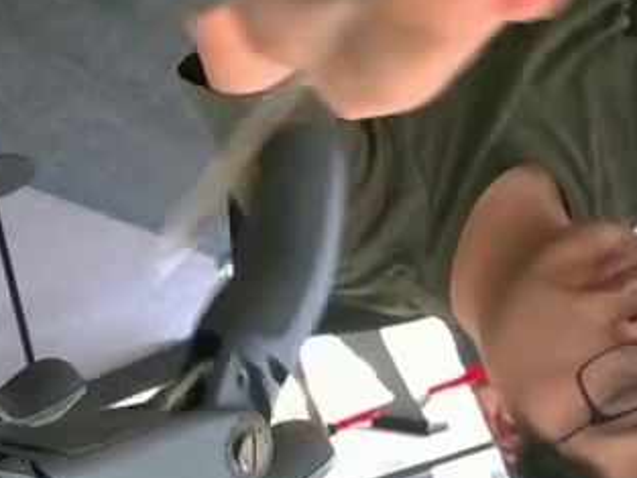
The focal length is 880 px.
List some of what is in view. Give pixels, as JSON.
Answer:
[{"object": "ID card", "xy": [302, 76]}]

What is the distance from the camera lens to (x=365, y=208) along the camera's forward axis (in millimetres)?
626

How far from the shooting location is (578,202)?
2.250 ft

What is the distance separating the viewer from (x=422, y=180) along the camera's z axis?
63.9 cm

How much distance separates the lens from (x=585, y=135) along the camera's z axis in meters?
0.69

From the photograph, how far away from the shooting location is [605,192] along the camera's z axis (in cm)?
69.8

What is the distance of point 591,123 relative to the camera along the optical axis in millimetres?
688

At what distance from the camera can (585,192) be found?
27.02 inches
